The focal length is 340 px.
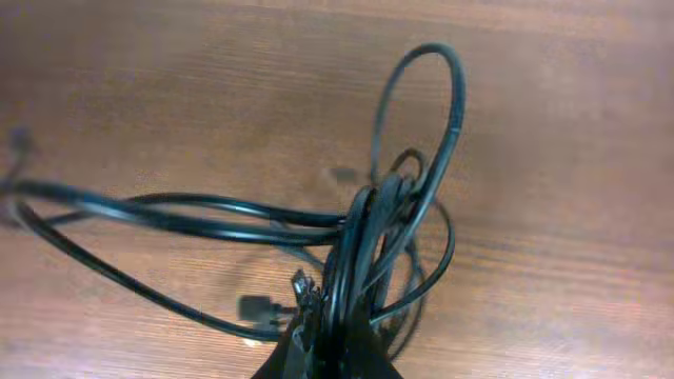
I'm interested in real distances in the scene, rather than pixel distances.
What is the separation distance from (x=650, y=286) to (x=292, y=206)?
0.33 m

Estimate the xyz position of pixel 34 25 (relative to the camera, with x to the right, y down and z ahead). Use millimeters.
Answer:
(-326, -177, 364)

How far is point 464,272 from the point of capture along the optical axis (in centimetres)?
30.4

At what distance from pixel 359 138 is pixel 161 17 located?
259 millimetres

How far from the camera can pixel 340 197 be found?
1.051 feet

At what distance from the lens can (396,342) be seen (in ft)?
0.94

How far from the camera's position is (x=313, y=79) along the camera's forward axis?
356 millimetres

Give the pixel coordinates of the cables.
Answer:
(363, 225)

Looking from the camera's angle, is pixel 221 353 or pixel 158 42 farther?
pixel 158 42

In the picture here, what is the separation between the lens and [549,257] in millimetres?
311

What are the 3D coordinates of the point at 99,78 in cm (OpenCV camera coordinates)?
(-24.5, -11.5, 34.8)

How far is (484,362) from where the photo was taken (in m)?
0.28

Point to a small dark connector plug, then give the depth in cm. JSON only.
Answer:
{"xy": [254, 308], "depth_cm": 28.9}

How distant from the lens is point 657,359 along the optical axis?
0.29 meters

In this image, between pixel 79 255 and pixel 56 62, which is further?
pixel 56 62

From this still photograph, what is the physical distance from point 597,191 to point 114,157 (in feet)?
1.54

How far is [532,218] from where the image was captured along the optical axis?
321 millimetres

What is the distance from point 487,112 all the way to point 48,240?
1.410ft

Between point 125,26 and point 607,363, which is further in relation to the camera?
point 125,26
